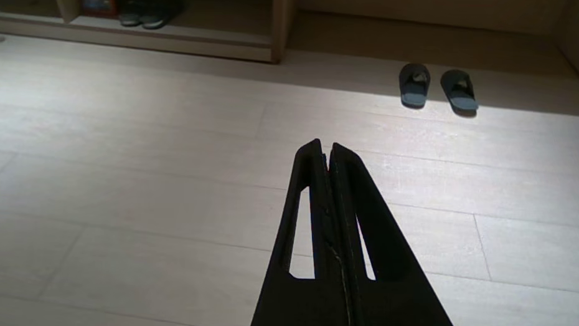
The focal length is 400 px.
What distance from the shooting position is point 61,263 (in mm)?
847

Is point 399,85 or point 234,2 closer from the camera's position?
point 399,85

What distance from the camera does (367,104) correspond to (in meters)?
1.341

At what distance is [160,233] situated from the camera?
917 millimetres

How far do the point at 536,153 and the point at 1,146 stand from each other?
1.536m

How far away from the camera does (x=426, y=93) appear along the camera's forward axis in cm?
140.0

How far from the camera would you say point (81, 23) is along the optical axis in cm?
153.5

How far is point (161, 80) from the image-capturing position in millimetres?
1395

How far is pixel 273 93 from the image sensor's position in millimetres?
1367

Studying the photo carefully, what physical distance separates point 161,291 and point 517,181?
95.6 cm

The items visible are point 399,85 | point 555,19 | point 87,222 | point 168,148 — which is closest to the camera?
point 87,222

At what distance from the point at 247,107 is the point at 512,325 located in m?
0.925

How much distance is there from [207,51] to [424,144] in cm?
86.2

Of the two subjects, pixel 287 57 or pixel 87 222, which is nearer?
pixel 87 222

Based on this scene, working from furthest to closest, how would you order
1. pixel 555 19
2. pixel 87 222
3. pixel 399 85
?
pixel 555 19 → pixel 399 85 → pixel 87 222

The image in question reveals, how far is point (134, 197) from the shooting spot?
996 mm

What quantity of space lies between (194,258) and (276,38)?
0.893 m

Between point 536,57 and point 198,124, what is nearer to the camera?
point 198,124

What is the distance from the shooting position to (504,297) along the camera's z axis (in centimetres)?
83.1

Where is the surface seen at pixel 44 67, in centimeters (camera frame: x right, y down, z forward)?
(-86.1, -33.5, 141.9)

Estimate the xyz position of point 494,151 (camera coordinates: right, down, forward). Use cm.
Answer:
(61.3, -3.6, 118.7)

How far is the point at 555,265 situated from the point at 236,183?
78.1 centimetres

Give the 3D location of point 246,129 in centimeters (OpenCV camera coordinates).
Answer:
(-12.8, -10.2, 121.7)
